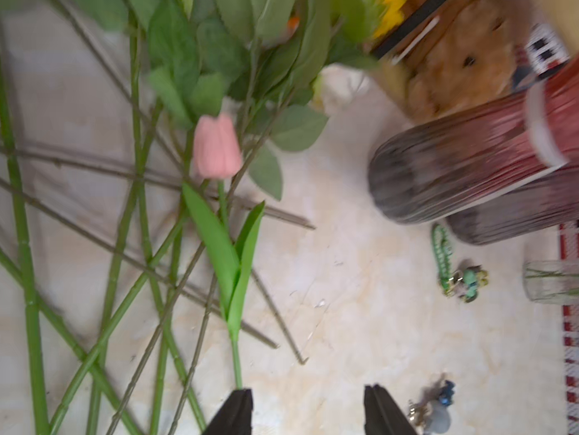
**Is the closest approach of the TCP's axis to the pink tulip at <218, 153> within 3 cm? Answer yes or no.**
No

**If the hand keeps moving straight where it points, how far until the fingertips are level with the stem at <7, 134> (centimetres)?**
12.5 cm

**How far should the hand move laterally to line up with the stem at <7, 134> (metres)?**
Left 0.190 m

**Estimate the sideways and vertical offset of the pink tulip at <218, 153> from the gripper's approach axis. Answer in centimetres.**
Left 6.4 cm, up 5.1 cm

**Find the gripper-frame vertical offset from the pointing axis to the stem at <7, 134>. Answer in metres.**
Up 0.065 m

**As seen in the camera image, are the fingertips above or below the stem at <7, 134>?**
Below

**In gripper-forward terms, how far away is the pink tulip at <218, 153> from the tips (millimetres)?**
145 mm

